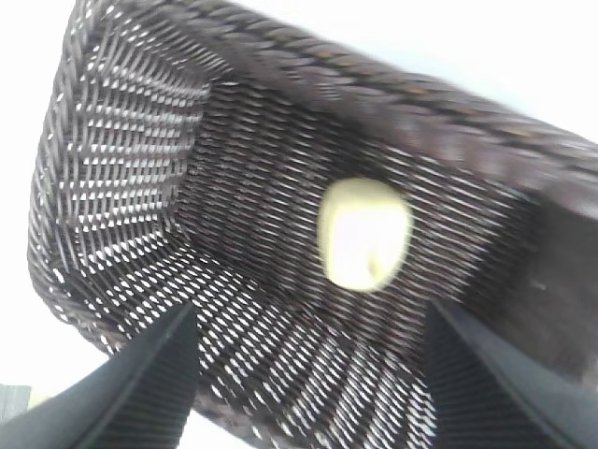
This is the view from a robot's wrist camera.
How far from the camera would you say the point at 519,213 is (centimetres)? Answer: 25.9
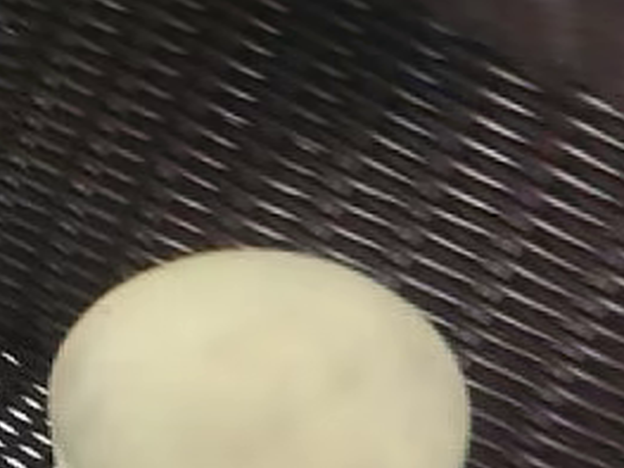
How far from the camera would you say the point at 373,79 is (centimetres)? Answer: 27.9
